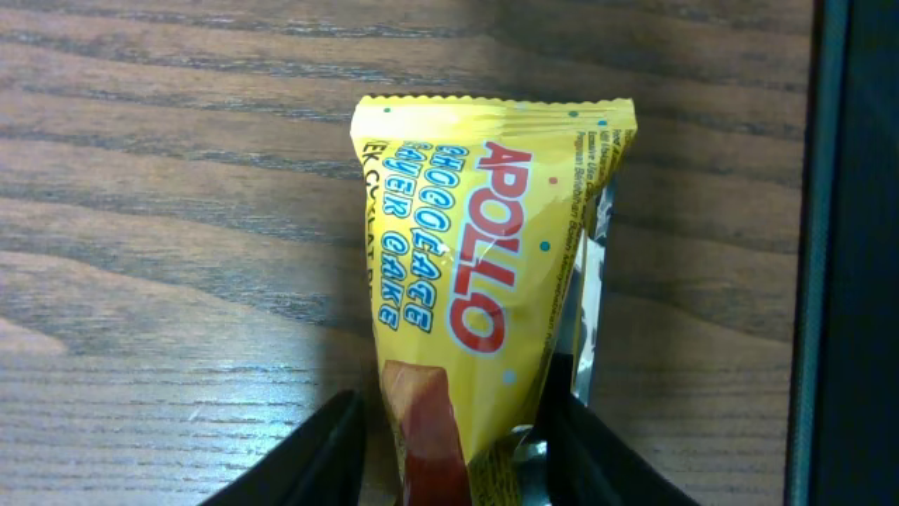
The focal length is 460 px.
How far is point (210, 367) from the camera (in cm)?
9.9
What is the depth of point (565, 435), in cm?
7.8
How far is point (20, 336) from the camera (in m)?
0.10
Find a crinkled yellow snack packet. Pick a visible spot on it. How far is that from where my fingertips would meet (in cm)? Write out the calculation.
Where the fingertips would meet: pixel (449, 415), depth ≈ 9.5 cm
Crinkled yellow snack packet: pixel (488, 169), depth ≈ 7.7 cm
Ahead = object depth − fingertip depth = 7.7 − 9.5 = -1.8 cm
Right of the fingertips ≈ 0.7 cm
Down from the fingertips ≈ -4.8 cm
Total distance = √(ahead² + right² + down²) = √((-1.8)² + 0.7² + (-4.8)²) = 5.2 cm
